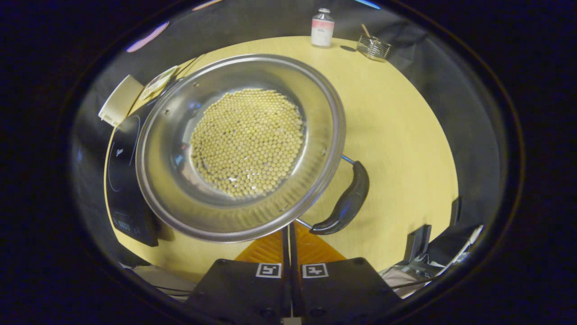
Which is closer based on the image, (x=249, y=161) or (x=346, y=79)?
(x=249, y=161)

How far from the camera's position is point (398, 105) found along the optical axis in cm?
20.8

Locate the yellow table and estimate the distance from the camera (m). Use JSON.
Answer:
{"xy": [396, 135], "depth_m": 0.190}

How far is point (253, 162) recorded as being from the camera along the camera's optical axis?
184 millimetres

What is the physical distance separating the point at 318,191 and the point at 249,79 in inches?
8.97

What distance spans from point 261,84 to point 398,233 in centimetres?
34.9

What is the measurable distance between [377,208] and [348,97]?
0.692ft

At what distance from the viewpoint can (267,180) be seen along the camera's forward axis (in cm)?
17.6

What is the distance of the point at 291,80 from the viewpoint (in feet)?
0.573

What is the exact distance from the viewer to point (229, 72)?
0.179 meters

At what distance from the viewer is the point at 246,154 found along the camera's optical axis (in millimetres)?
188

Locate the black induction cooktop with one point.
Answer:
(119, 180)

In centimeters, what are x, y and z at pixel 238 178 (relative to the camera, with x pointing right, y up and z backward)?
(-6.6, -1.9, -18.0)

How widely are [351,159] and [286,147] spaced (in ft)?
0.295

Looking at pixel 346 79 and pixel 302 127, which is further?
pixel 346 79

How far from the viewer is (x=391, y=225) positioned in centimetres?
15.3

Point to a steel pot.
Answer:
[180,198]

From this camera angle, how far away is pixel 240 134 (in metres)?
0.196

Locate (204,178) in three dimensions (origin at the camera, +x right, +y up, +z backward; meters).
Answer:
(-0.124, -0.022, -0.184)

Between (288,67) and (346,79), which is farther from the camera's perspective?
(346,79)
